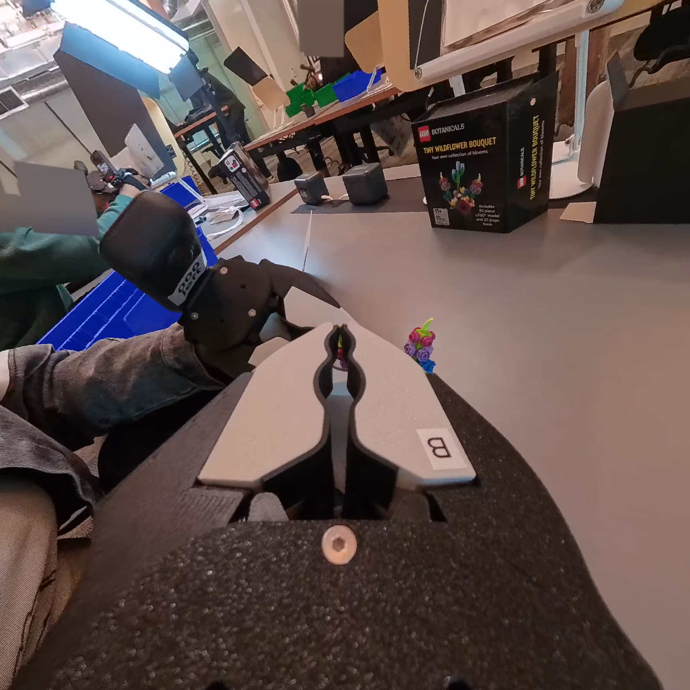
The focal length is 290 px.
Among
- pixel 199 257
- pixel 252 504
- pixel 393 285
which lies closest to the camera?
pixel 252 504

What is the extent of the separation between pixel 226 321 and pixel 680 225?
40.0cm

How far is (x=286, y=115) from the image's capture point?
2470 mm

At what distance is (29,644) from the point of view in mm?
174

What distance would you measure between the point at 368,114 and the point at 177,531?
2.259 m

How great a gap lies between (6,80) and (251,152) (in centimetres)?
450.3

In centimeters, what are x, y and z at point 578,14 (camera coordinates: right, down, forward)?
(21.1, -29.9, 26.2)

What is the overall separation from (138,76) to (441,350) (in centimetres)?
127.5

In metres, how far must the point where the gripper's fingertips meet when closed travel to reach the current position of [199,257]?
0.114

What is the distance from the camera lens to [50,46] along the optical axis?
169.32 inches

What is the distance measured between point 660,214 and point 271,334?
0.364 m

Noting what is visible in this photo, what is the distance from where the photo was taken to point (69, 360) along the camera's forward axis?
315 mm

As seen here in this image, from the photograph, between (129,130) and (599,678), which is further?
(129,130)

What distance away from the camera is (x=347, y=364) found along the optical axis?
14.1cm

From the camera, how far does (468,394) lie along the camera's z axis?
23.1 centimetres

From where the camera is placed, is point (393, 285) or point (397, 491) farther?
point (393, 285)

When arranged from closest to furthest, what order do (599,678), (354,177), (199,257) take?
(599,678) < (199,257) < (354,177)

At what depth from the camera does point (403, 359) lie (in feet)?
0.337

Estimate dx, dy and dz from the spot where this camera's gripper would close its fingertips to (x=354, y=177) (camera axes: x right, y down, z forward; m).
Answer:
(0.019, -0.306, 0.400)

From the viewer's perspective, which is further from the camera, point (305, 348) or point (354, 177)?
point (354, 177)

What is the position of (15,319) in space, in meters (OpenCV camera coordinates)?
(-0.888, -0.069, 0.781)

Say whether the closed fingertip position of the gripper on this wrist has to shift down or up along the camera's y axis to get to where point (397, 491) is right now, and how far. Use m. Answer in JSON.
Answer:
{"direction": "down", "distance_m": 0.042}

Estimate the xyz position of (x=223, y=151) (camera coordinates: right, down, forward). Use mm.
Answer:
(-1629, -2600, 3889)

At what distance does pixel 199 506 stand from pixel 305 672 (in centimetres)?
3.4

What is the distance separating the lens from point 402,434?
0.245 feet

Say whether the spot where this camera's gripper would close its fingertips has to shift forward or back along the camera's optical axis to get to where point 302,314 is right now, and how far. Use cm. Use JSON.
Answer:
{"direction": "forward", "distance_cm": 6.9}

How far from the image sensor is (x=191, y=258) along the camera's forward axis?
17.7 centimetres
